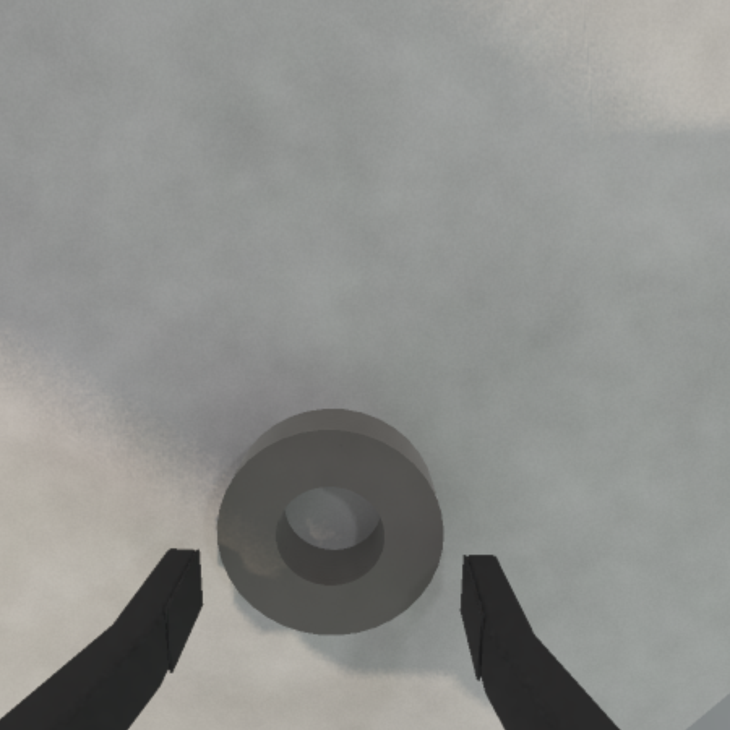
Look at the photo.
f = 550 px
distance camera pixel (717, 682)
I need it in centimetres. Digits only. 19.7
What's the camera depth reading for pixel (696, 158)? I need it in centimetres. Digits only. 15.6
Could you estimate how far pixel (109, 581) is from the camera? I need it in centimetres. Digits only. 18.6
